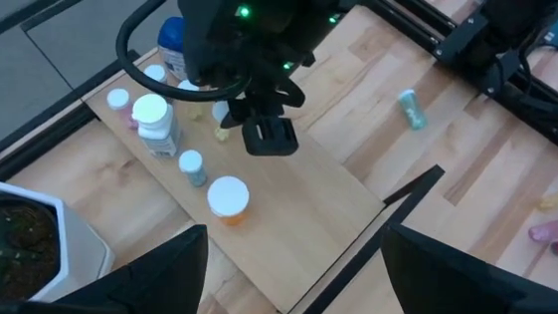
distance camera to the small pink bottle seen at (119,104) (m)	0.39
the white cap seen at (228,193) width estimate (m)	0.05
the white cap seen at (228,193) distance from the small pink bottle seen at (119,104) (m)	0.18
